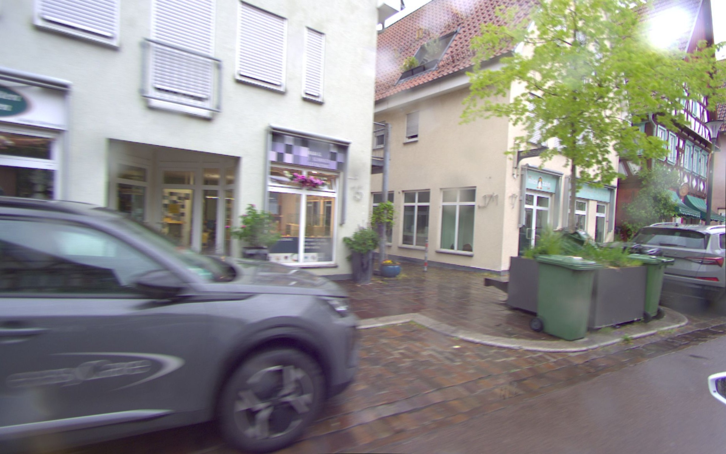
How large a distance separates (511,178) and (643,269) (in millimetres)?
5174

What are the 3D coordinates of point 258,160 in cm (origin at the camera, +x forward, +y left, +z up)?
(717, 206, 128)

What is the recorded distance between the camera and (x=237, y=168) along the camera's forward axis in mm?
6948

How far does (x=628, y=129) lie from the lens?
541 centimetres

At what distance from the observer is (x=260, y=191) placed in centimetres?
724

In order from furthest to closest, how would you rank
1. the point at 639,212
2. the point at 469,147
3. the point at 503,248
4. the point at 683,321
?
the point at 639,212 > the point at 469,147 > the point at 503,248 > the point at 683,321

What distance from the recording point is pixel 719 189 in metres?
22.8

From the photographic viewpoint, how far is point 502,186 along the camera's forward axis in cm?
1061

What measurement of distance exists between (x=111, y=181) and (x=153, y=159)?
3.90ft

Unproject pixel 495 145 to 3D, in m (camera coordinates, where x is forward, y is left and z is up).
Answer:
(10.80, -3.77, 2.36)

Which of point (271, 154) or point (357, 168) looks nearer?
point (271, 154)

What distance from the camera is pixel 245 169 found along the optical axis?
23.2ft

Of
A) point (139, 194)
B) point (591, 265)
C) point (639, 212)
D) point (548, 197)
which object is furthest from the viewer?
point (639, 212)

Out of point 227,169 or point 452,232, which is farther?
point 452,232

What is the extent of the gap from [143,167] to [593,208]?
49.1ft

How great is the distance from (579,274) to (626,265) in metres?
1.42

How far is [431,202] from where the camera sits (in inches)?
500

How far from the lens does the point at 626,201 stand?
15586mm

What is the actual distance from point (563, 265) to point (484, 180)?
6439mm

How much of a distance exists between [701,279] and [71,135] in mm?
10840

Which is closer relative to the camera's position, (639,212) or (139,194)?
(139,194)

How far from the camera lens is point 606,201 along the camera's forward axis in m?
15.0

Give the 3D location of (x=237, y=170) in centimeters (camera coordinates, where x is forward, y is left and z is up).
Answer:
(694, 239, 107)
